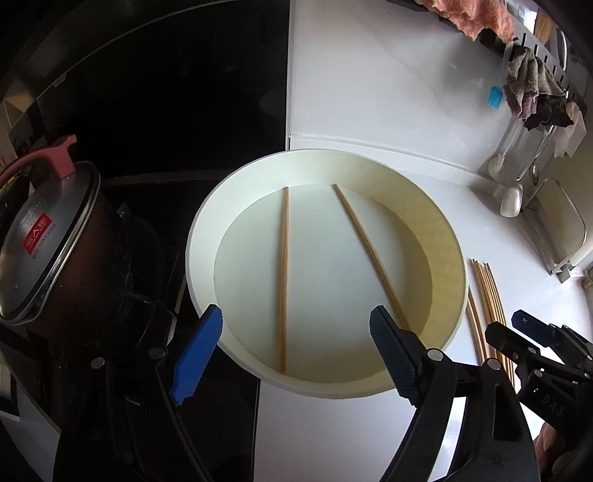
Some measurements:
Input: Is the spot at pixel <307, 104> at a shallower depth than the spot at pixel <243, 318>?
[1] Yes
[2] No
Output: [2]
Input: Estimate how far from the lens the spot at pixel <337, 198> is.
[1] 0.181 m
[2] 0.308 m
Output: [2]
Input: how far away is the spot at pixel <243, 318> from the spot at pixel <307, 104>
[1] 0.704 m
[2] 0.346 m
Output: [2]
